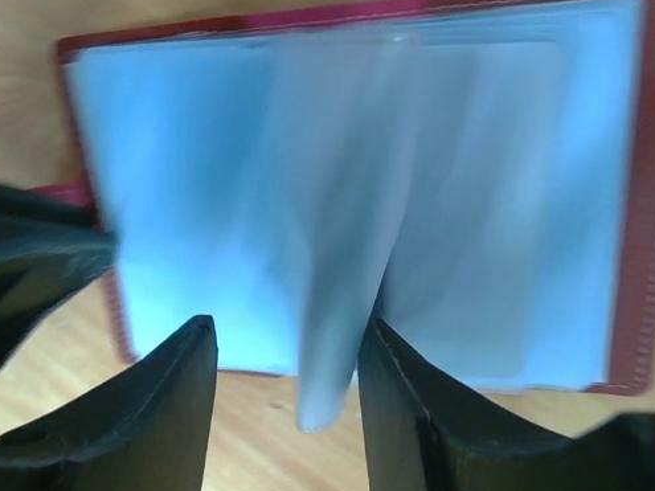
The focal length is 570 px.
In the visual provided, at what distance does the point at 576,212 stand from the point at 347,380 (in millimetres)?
79

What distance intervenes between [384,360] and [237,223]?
0.232 ft

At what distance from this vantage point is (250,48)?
5.76 inches

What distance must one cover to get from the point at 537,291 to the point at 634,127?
46mm

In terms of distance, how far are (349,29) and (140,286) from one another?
3.89 inches

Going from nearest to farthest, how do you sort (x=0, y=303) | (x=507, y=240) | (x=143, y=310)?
(x=0, y=303), (x=507, y=240), (x=143, y=310)

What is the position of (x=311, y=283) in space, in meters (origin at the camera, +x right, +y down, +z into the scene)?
(-0.005, 0.011, 0.162)

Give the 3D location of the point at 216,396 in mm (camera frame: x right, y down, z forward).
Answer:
(-38, 51, 189)

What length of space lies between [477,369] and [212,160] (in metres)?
0.095

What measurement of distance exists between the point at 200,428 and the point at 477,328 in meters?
0.081

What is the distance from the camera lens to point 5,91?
0.165 meters

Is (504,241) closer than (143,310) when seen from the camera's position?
Yes

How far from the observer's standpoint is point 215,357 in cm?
14.2

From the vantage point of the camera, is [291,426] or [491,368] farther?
[291,426]

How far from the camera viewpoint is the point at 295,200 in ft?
0.512

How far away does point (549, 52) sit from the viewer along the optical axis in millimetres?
136

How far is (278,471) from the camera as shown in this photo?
195 millimetres

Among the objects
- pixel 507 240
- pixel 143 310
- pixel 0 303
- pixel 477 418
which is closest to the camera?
pixel 477 418

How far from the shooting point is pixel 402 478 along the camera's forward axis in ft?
0.283

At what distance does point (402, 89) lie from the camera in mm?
142

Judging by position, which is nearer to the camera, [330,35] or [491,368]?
[330,35]

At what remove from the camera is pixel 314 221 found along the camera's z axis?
0.513 feet

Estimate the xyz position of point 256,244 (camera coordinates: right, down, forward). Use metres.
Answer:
(-0.021, 0.000, 0.163)
